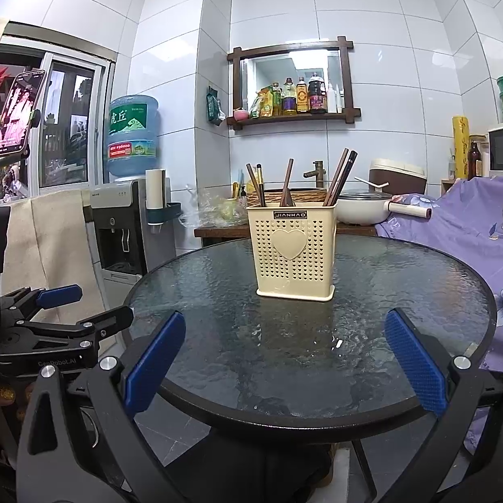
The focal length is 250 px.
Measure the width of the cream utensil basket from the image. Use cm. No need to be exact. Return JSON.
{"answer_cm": 13}
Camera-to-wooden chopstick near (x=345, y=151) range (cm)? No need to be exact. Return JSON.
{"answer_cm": 42}
